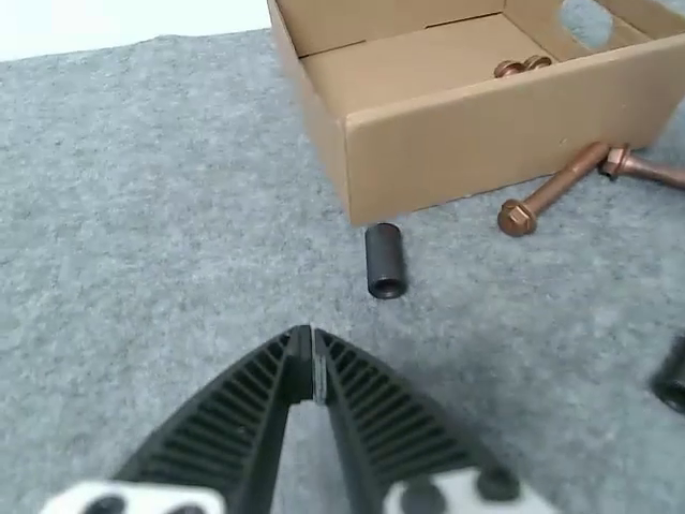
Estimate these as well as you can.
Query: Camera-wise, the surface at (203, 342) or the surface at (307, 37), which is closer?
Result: The surface at (203, 342) is in front.
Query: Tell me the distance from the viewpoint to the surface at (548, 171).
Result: It's roughly 273 mm from the lens.
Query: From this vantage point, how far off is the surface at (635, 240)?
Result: I'd say 243 mm.
